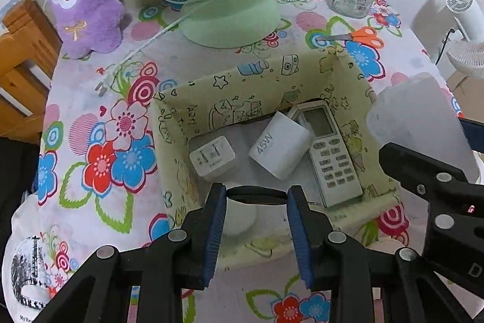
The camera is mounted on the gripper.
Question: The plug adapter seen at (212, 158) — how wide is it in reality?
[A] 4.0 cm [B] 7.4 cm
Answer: A

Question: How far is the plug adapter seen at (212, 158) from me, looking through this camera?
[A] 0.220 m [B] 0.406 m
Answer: A

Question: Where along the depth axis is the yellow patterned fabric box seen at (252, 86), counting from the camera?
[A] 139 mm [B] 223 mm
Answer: B

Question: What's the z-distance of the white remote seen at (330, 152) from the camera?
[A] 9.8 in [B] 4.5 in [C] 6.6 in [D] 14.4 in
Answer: A

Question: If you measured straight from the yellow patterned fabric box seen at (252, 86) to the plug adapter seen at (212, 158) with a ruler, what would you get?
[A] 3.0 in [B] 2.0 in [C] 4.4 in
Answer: A

